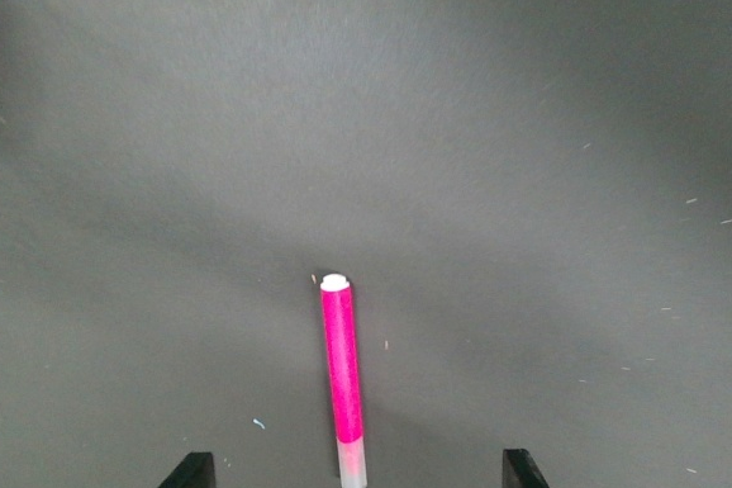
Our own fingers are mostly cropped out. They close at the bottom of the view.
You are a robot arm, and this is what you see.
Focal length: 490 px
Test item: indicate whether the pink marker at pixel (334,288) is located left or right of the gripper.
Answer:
left
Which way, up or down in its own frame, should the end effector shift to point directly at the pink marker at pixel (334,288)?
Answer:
up
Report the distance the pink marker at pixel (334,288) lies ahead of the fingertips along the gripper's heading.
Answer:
approximately 0.100 m
